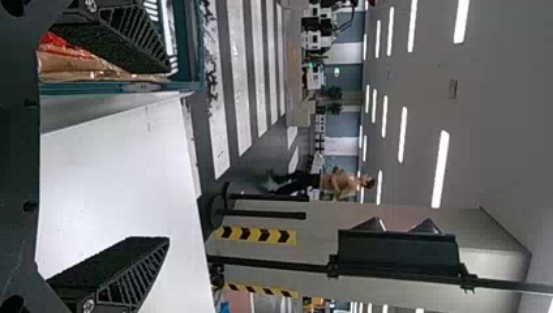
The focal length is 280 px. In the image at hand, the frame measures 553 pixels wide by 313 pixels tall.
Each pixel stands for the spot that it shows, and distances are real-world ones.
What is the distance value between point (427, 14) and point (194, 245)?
564.1 cm

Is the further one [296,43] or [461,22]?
[296,43]

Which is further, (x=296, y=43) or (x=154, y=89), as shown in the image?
(x=296, y=43)

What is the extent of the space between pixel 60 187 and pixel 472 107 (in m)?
3.829

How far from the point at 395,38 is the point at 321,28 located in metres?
2.535

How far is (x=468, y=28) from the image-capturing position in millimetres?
3334

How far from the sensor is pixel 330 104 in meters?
12.940

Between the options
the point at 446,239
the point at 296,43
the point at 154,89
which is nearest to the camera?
the point at 154,89

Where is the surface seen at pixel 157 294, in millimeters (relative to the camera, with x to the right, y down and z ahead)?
(-264, 308, 622)

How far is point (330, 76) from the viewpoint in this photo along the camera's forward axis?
1264.9 centimetres

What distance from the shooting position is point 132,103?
0.501 meters

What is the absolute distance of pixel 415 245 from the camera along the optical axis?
174.7cm

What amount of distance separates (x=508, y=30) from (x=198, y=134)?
2.976 metres

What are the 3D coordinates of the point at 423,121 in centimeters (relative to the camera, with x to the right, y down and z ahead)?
(256.4, -58.2, 492.6)

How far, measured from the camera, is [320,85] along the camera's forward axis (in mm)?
9223

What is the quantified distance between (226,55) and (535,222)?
3.109 meters

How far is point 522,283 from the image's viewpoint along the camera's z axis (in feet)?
5.178

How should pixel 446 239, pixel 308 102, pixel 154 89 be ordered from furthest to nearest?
1. pixel 308 102
2. pixel 446 239
3. pixel 154 89

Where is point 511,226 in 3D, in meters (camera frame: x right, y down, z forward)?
(2.076, 0.629, 2.473)

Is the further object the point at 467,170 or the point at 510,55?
the point at 467,170

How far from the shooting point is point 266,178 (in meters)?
4.950

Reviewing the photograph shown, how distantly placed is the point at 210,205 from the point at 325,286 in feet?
4.422

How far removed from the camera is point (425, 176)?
4758 mm
